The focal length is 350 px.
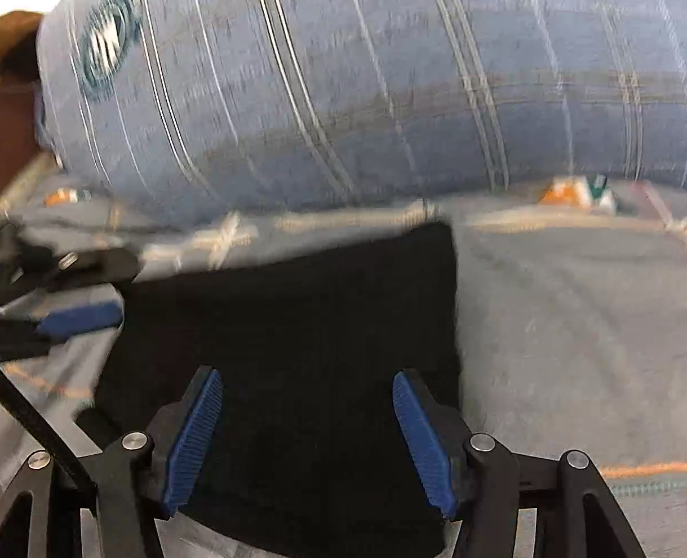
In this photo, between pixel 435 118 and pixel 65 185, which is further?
pixel 65 185

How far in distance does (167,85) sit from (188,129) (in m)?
0.060

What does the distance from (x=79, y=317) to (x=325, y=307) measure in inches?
6.11

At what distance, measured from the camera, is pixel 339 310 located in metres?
0.169

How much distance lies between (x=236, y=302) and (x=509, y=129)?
0.259 m

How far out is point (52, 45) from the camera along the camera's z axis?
296mm

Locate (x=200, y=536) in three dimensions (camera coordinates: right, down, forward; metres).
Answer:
(-0.076, 0.146, 0.143)

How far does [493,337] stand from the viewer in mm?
188

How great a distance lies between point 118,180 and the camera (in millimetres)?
384

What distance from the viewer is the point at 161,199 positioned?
0.389 m

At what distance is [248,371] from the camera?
16.1 centimetres

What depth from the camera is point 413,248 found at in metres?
0.182

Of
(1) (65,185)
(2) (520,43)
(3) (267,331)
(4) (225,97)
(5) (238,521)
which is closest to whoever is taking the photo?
(5) (238,521)

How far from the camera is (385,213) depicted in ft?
1.046

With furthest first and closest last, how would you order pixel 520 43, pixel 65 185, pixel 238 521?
1. pixel 65 185
2. pixel 520 43
3. pixel 238 521

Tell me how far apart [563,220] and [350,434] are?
0.769ft

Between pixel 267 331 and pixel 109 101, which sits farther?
pixel 109 101

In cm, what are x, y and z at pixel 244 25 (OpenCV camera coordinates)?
(-8.7, -24.3, 25.6)

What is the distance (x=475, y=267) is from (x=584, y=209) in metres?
0.134

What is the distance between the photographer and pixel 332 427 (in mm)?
140

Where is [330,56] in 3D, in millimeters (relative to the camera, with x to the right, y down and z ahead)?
(-6, -194, 259)

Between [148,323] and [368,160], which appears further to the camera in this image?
[368,160]

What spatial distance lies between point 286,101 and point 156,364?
0.250 metres
